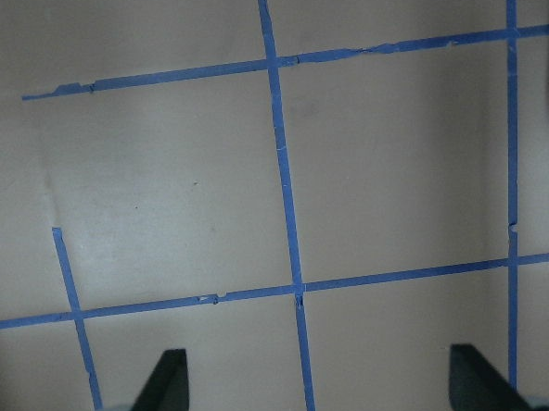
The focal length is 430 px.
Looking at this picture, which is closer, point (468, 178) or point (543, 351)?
point (468, 178)

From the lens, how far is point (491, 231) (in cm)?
46.1

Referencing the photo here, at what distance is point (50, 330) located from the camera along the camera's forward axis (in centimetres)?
48.9

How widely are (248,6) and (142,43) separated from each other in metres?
0.109

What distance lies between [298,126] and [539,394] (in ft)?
1.417

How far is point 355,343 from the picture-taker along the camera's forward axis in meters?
0.491

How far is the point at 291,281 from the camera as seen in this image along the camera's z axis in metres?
0.475

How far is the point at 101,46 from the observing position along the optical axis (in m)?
0.420

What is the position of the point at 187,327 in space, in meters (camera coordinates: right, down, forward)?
(-0.097, 0.137, 0.487)

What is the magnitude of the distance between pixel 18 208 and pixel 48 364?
18.3 centimetres

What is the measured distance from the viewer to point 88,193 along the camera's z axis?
0.453 metres

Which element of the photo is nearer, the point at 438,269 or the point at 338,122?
the point at 338,122

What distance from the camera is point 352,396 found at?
0.507 metres

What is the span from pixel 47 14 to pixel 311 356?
0.450 metres

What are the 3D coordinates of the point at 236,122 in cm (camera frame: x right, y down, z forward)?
(-3.8, -8.4, 43.6)

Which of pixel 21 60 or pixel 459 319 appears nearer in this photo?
pixel 21 60

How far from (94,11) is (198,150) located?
0.538 feet

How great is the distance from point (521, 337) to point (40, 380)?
558mm

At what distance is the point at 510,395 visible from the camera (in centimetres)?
11.2

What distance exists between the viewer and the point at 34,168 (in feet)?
1.467

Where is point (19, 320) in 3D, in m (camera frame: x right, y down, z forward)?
(-0.284, 0.128, 0.486)
